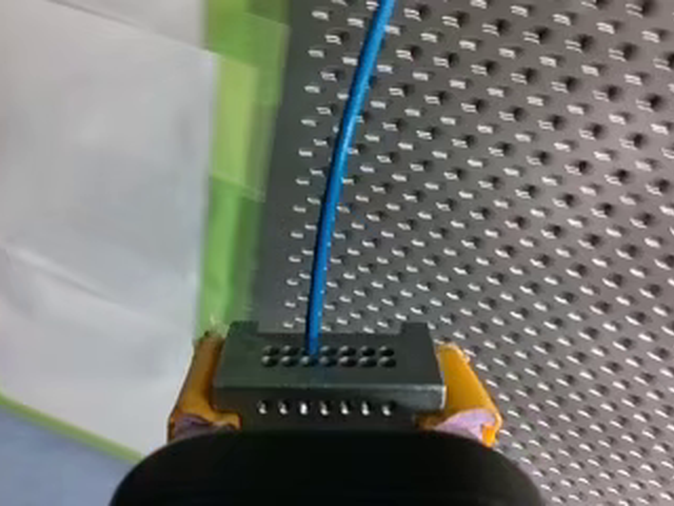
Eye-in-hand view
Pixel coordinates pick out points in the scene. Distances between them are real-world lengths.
Checking: how far is the spot at (x=47, y=161) from the spot at (x=357, y=304)? -> 26.2 cm.
The spot at (x=28, y=127) — depth? -> 46.9 cm.
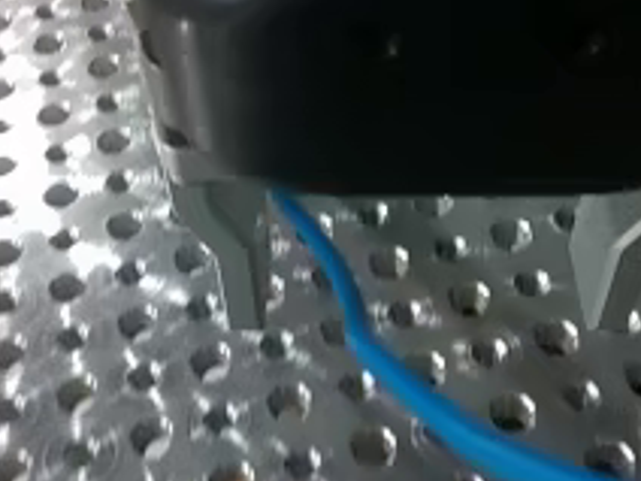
Checking: how far is the spot at (x=167, y=252) from the spot at (x=86, y=452)? -> 5.0 cm.
The spot at (x=403, y=464) — depth? -> 17.5 cm.
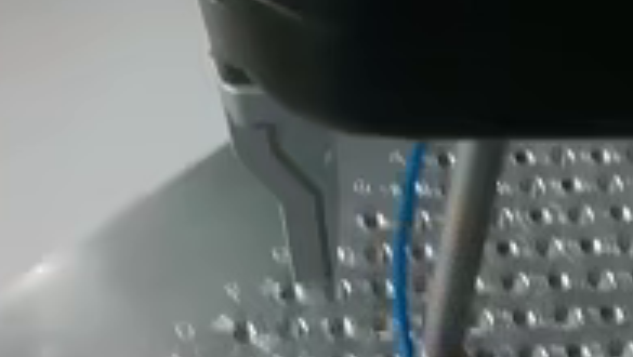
Checking: how far is the post @ (x=462, y=245) from the spot at (x=189, y=277)? -> 10.2 cm.
The spot at (x=202, y=274) — depth? -> 30.8 cm.
